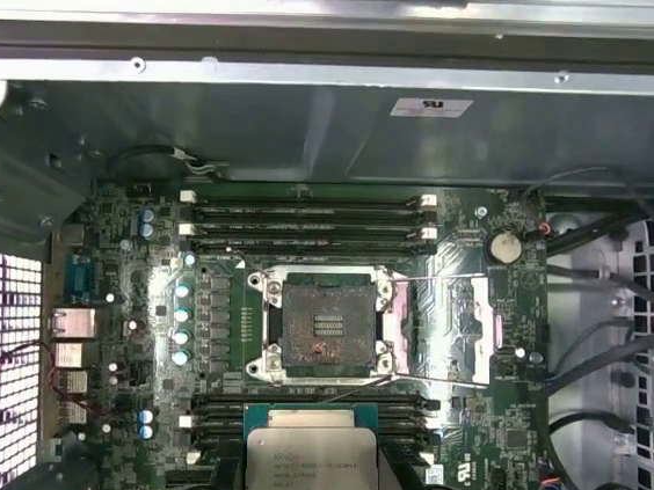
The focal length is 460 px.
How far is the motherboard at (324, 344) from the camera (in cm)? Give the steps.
Actual size ≈ 30.1 cm
Endpoints: (55, 344), (545, 344)
Size in the image = 545 - 55 = 490 px
Depth = focal length * actual size / size in the image = 460 * 30.1 / 490 = 28.3 cm
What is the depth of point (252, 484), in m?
0.15
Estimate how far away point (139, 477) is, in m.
0.28
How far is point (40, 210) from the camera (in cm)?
21.5
